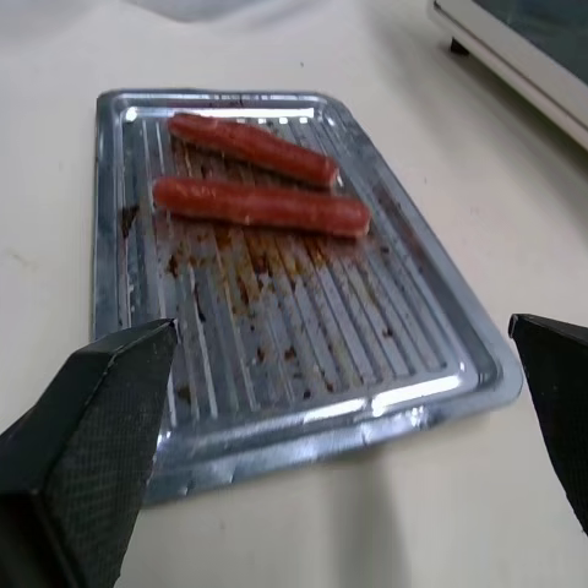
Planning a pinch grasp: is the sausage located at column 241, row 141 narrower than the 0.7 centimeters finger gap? No.
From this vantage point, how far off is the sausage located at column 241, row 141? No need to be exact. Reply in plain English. Approximately 25 centimeters.
